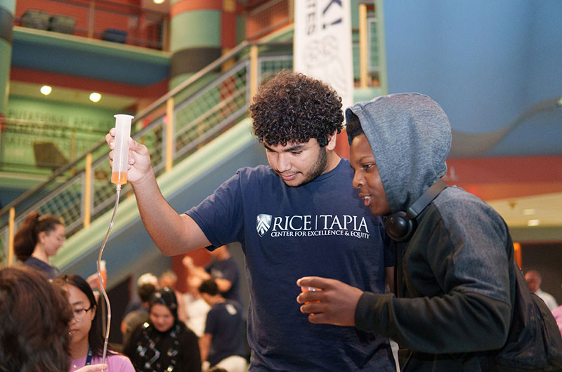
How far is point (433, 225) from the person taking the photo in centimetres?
125

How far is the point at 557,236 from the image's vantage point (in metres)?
12.1

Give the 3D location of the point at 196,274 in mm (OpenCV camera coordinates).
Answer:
(-1027, 1078, 7168)

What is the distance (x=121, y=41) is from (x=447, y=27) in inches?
303

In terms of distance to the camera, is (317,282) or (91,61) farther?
(91,61)

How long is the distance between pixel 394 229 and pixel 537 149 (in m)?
5.37

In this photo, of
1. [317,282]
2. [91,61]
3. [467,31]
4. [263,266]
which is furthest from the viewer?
[91,61]

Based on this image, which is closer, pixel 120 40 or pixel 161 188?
pixel 161 188

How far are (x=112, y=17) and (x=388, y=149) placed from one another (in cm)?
1253

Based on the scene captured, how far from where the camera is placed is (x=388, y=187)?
4.41 feet

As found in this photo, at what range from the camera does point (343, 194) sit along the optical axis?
1.95m

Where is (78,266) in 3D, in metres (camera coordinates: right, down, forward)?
(-2.19, 0.87, 6.39)

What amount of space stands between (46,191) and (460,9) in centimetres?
773

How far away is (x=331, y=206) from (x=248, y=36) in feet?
37.7

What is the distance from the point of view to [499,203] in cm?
894

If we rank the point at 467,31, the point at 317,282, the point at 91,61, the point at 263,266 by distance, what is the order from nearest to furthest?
the point at 317,282
the point at 263,266
the point at 467,31
the point at 91,61

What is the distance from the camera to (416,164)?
131cm

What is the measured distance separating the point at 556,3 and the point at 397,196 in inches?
207

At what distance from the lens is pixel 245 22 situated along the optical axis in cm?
1301

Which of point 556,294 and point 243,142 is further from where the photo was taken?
point 556,294

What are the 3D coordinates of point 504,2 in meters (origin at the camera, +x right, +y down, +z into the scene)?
(2.14, -1.76, 5.66)

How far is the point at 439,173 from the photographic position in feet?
4.43

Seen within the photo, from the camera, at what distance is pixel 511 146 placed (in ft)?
19.9
